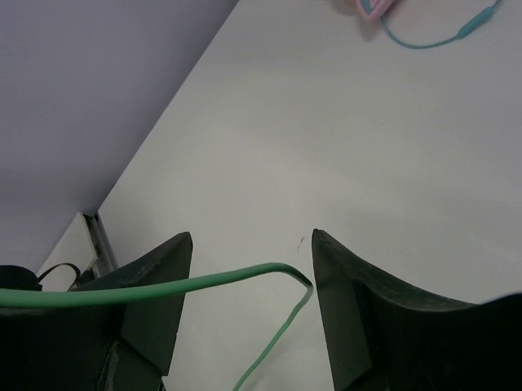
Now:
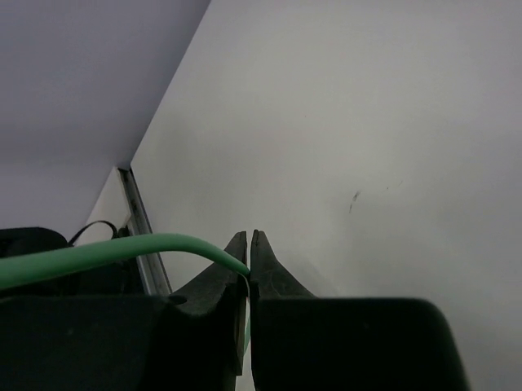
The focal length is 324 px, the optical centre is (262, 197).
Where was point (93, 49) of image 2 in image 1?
[75, 106]
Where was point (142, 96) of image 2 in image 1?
[114, 150]
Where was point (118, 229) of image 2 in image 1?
[82, 271]
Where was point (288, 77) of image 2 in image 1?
[253, 149]
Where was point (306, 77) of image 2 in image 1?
[267, 151]
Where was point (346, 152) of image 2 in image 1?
[296, 208]
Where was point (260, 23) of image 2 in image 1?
[230, 104]
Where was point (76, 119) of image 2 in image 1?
[48, 166]
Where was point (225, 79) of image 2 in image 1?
[198, 144]
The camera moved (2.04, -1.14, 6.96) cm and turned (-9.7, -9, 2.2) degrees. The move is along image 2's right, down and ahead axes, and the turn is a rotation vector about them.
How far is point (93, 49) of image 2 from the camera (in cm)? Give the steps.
In image 1: (75, 106)
Lens distortion: small
Without the rotation = (75, 106) rotated by (9.7, 9, -2.2) degrees = (125, 59)
Shift in x = 125 − 93 = 32 px
Pixels from centre = 125 − 262 = -137 px
Depth = (focal length × move right − pixels from centre × move ahead) / shift = (324 × 2.04 − (-137) × 6.96) / 32 = (660.96 − (-953.52)) / 32 = 1614.48 / 32 = 50.5 cm
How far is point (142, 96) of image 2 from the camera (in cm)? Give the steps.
In image 1: (114, 150)
Lens distortion: small
Without the rotation = (114, 150) rotated by (9.7, 9, -2.2) degrees = (165, 101)
Shift in x = 165 − 142 = 23 px
Pixels from centre = 165 − 262 = -97 px
Depth = (focal length × move right − pixels from centre × move ahead) / shift = (324 × 2.04 − (-97) × 6.96) / 23 = (660.96 − (-675.12)) / 23 = 1336.08 / 23 = 58.1 cm
